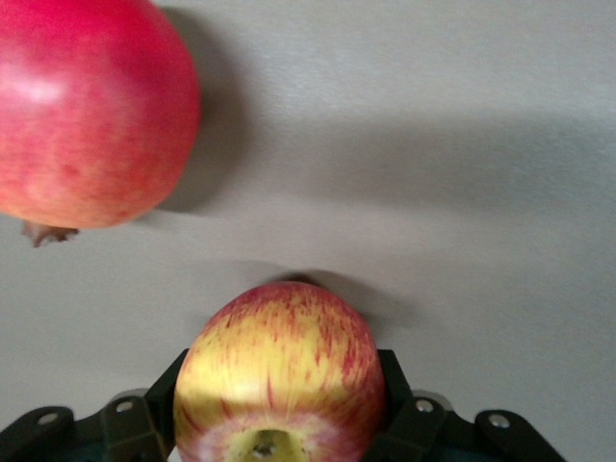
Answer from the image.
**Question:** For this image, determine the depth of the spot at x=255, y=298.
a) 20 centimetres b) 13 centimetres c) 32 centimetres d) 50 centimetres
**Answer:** b) 13 centimetres

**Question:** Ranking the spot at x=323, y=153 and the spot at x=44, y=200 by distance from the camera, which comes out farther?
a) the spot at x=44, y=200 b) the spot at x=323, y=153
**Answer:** b) the spot at x=323, y=153

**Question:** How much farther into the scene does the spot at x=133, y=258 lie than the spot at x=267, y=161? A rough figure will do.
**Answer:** 2 centimetres.

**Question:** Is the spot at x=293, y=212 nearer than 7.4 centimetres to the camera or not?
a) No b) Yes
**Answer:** a) No

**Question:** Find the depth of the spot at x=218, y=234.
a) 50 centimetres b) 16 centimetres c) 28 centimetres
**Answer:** b) 16 centimetres

